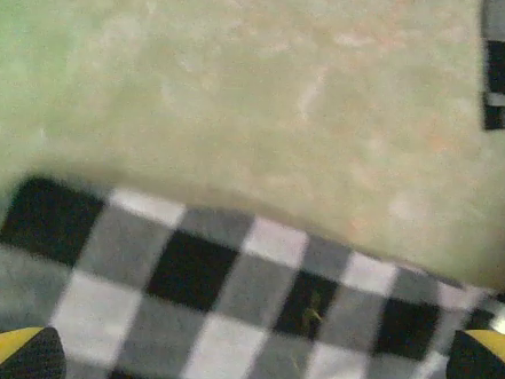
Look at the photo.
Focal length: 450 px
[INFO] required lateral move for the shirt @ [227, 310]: left
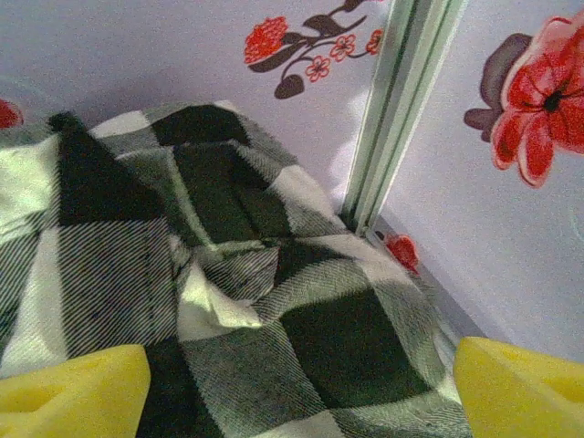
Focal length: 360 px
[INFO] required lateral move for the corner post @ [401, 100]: right
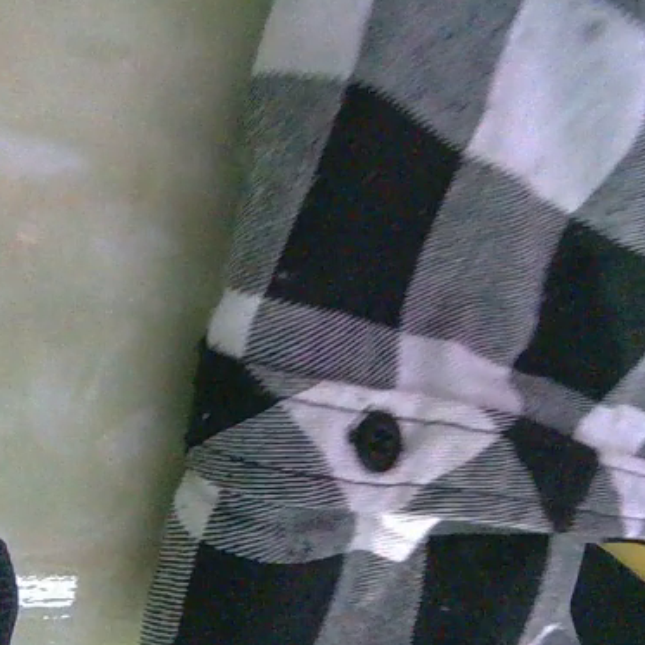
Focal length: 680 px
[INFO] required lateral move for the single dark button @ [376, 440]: right
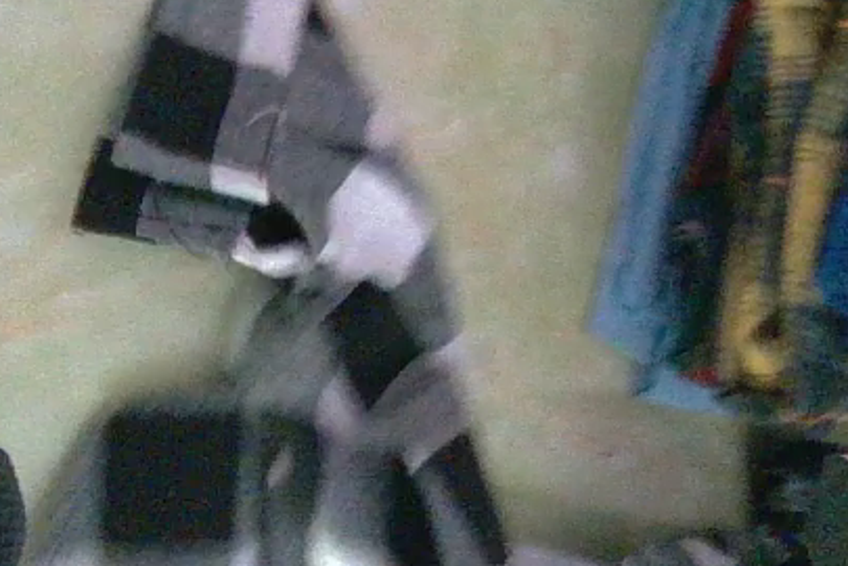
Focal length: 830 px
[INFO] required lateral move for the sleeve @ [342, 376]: left
